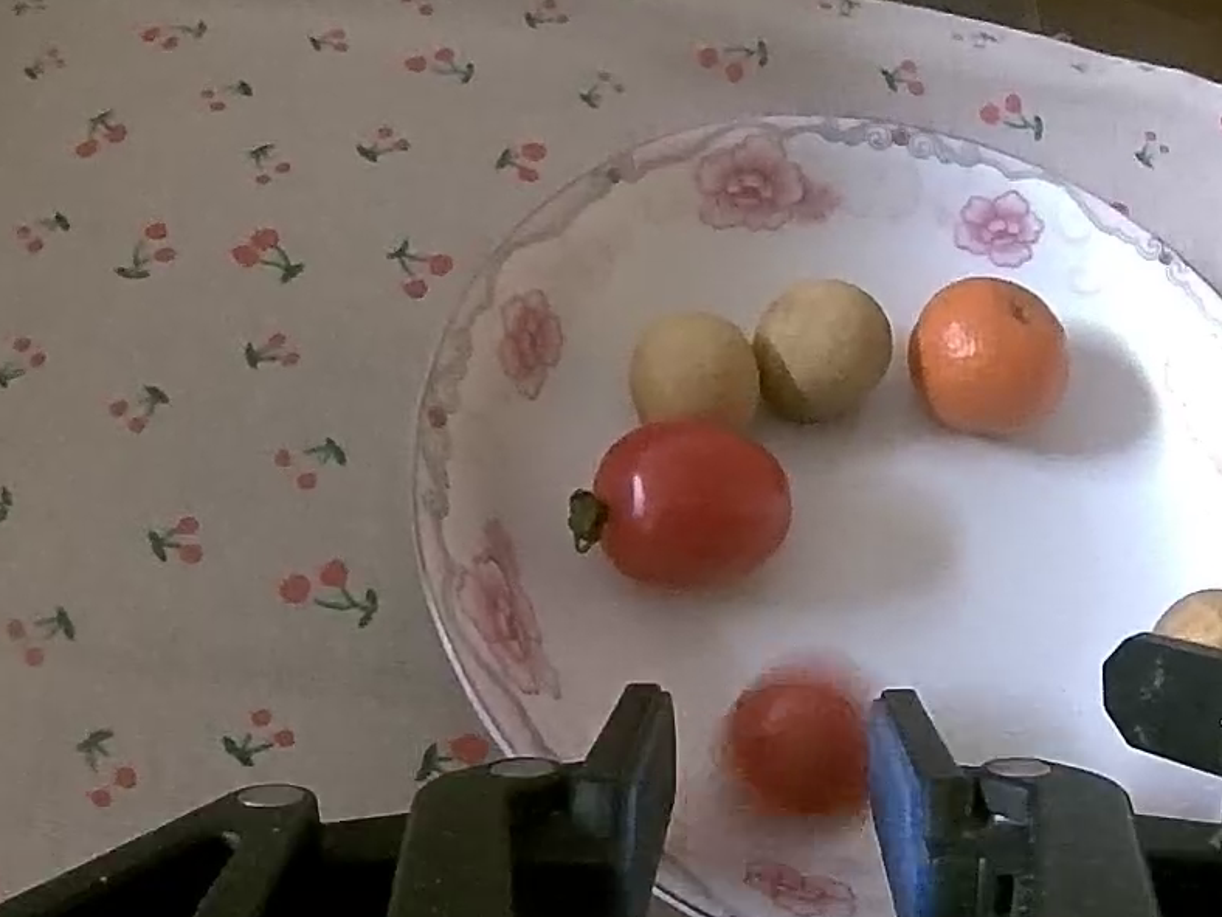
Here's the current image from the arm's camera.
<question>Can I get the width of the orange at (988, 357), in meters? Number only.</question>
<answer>0.03</answer>
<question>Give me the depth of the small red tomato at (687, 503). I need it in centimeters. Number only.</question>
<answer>20</answer>
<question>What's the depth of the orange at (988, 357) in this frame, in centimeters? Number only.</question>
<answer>24</answer>
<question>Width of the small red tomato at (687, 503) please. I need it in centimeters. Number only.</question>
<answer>4</answer>
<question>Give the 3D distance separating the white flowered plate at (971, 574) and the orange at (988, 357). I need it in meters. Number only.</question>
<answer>0.04</answer>
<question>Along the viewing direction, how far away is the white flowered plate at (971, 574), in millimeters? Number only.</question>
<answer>235</answer>
